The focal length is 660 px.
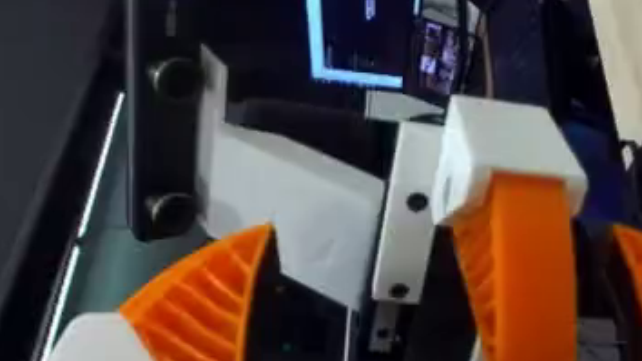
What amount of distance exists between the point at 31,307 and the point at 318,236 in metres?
2.603

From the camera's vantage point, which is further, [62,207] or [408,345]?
[62,207]

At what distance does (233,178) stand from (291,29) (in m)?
3.477

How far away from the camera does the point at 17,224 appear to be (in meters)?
2.608

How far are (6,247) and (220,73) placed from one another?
8.180 feet

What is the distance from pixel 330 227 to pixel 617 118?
0.365 m

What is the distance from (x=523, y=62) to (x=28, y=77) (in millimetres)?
2559

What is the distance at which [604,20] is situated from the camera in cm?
60.2

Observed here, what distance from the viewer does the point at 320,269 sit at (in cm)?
28.7

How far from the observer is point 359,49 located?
7.499 feet

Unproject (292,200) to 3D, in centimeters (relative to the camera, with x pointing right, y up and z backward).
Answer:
(-1.1, -0.9, -29.1)

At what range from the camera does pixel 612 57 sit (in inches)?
22.51

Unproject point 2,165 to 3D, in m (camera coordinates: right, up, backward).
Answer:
(-1.184, 0.048, -2.754)

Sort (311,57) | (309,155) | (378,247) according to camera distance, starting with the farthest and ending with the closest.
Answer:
(311,57)
(309,155)
(378,247)

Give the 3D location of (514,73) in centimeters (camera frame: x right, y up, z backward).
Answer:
(29.6, 16.6, -99.9)

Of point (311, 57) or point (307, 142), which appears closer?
point (307, 142)

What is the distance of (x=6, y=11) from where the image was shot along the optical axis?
10.559ft

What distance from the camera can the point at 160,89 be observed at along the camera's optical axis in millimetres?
301

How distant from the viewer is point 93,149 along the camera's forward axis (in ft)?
10.473

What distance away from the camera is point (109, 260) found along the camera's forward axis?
375.6 centimetres

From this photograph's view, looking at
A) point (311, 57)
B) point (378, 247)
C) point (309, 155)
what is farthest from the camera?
point (311, 57)

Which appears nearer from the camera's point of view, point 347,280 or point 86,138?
point 347,280

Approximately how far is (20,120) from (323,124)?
2821 mm
